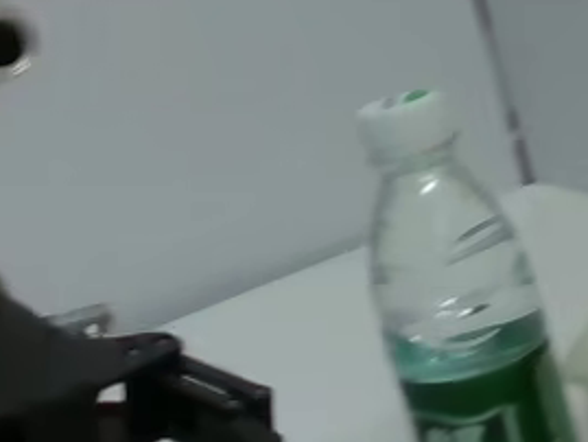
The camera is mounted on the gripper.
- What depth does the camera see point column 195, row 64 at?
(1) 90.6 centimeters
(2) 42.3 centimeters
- 1
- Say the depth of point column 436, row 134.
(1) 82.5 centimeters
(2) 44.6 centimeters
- 2
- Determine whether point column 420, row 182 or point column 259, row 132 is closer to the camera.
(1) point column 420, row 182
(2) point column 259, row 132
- 1
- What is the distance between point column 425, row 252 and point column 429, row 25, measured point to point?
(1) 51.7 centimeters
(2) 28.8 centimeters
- 1
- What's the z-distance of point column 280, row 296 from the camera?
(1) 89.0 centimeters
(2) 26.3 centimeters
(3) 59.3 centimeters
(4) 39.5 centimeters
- 1
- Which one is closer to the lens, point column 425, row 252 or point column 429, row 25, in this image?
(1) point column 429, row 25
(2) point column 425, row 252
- 2
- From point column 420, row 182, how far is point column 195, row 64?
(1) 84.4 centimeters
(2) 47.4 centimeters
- 2
